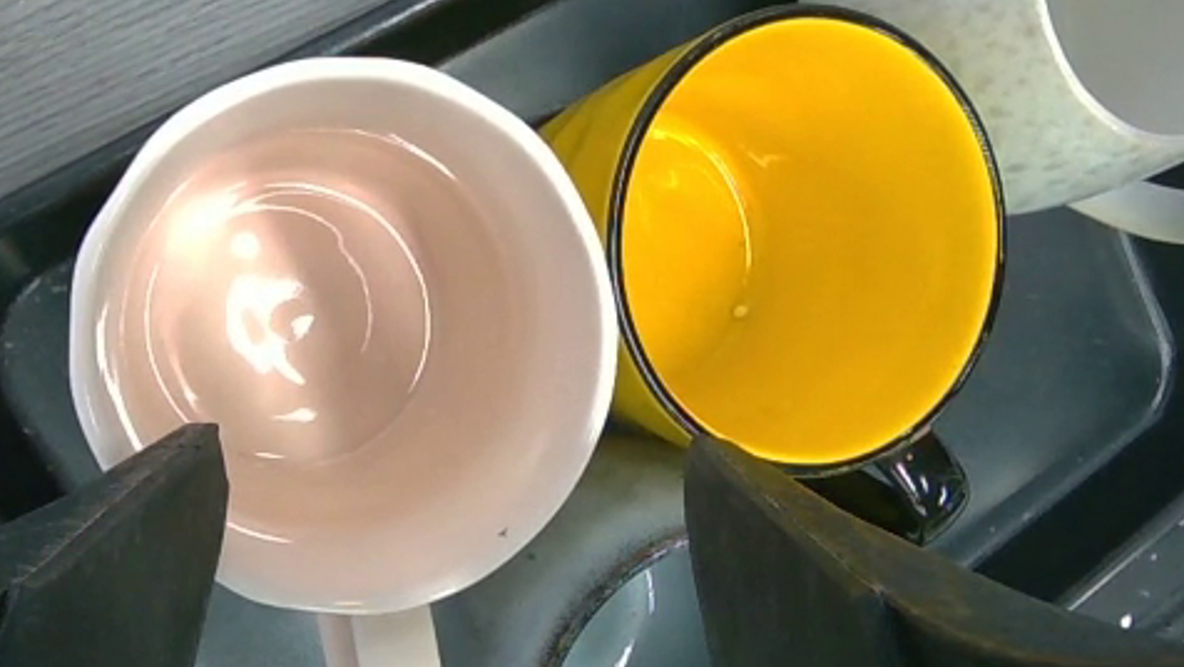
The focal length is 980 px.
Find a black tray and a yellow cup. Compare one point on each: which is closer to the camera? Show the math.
Black tray: at (1098, 426), depth ≈ 31.7 cm
Yellow cup: at (789, 182), depth ≈ 24.4 cm
Depths: 24.4 < 31.7
Answer: yellow cup
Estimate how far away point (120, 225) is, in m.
0.14
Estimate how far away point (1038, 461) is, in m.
0.31
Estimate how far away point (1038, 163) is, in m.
0.21
